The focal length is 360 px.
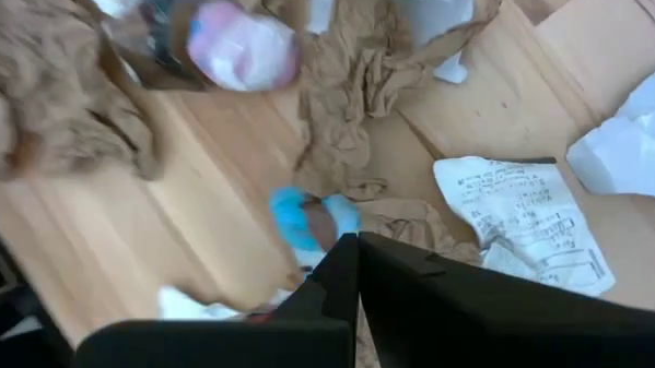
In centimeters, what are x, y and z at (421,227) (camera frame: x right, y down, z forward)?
(4.5, 2.1, 17.1)

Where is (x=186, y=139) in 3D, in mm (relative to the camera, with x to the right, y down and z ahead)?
(-86, -27, 214)

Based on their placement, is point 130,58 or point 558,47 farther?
point 130,58

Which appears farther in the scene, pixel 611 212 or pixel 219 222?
pixel 219 222

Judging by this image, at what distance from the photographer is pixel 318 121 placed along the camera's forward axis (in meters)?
0.181

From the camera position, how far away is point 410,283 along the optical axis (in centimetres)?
6.5

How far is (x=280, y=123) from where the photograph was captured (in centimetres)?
19.8

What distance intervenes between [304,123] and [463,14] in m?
0.090

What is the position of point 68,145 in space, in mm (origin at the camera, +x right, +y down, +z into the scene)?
(-163, -24, 218)

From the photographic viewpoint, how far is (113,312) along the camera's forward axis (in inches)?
9.69

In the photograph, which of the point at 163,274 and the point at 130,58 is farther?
the point at 163,274

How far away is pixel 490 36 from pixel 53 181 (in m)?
0.290

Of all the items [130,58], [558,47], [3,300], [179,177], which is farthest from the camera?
[3,300]

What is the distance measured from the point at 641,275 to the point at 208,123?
0.773ft

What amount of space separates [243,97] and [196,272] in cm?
11.4

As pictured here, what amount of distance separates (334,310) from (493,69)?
153 mm

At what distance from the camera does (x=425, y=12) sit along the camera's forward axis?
6.21 inches

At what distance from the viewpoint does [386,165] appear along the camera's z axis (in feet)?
0.614

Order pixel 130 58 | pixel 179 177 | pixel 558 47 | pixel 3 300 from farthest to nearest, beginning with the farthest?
pixel 3 300, pixel 179 177, pixel 130 58, pixel 558 47

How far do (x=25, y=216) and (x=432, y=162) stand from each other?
290 millimetres

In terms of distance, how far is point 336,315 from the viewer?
61mm

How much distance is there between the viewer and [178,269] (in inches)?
8.97

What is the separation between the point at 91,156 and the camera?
219 millimetres
